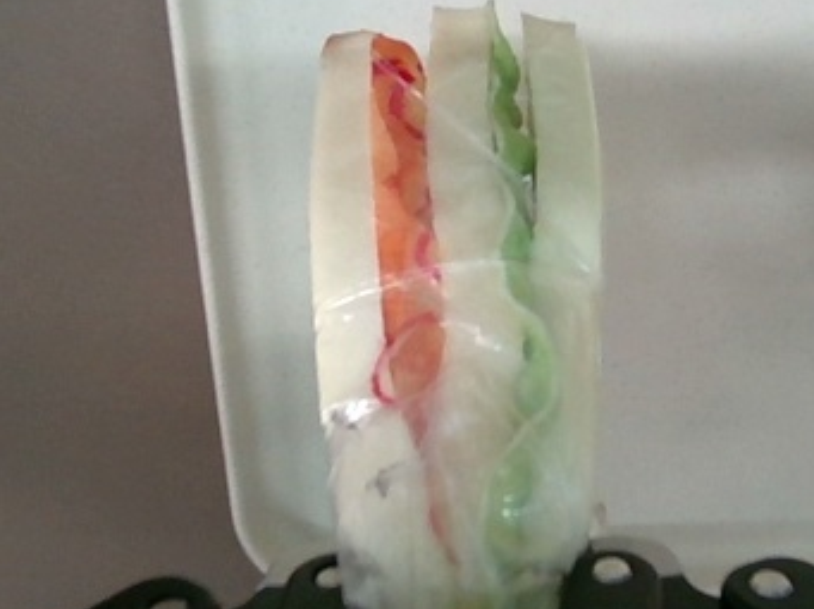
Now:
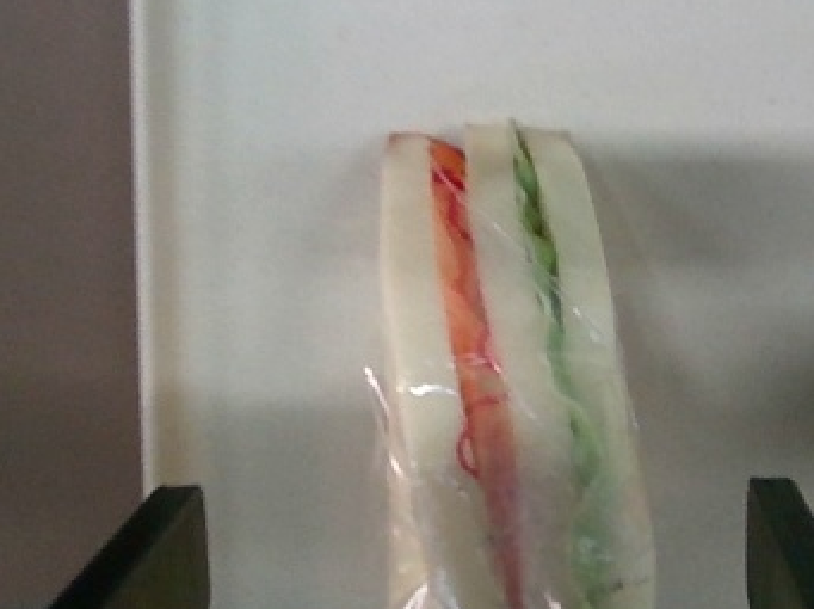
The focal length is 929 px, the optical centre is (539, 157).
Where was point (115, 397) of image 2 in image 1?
[169, 237]
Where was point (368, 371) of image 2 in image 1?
hidden
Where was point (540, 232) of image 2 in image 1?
moved
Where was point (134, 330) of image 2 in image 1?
[180, 173]
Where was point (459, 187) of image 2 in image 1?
moved
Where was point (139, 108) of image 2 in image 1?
out of view
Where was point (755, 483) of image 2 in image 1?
on the gripper
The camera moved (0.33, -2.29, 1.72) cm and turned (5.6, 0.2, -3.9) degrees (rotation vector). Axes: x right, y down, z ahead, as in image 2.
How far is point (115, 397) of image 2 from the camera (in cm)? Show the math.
Same point in image 1: (169, 237)
Lens distortion: small
With the camera's turn undone = (169, 237) rotated by (-5.6, -0.2, 3.9) degrees = (153, 304)
Shift in y = 304 − 397 = -93 px
Pixels from centre = 304 − 157 = 147 px
Depth = (focal length × move down − pixels from centre × move ahead) / shift = (929 × (-2.29) − 147 × 1.72) / (-93) = (-2127.41 − 252.84) / (-93) = -2380.25 / (-93) = 25.6 cm
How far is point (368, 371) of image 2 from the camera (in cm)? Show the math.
Same point in image 1: hidden, so can't triangulate
Depth by eye ≈ 24.4 cm
